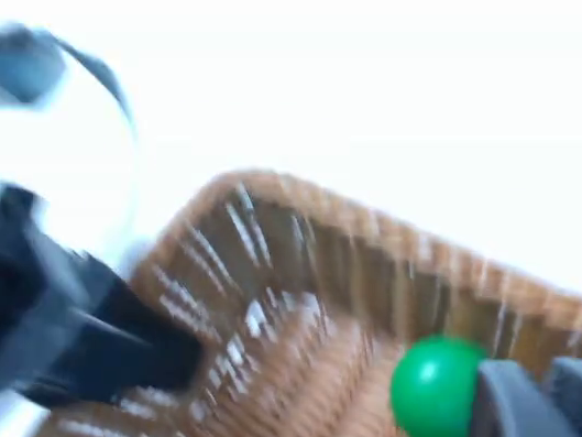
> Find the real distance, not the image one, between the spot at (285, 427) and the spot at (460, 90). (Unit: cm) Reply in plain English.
The 3D distance between the spot at (285, 427) and the spot at (460, 90) comes to 19.7 centimeters.
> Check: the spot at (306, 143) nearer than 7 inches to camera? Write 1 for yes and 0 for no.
0
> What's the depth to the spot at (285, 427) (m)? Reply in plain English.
The spot at (285, 427) appears at a camera distance of 0.306 meters.
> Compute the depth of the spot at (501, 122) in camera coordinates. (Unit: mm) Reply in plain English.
From where the picture was taken, the spot at (501, 122) is about 353 millimeters away.
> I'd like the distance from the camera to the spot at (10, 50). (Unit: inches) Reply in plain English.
The camera is separated from the spot at (10, 50) by 9.6 inches.
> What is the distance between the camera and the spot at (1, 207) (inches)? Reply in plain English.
Relative to the camera, the spot at (1, 207) sits at a depth of 8.0 inches.
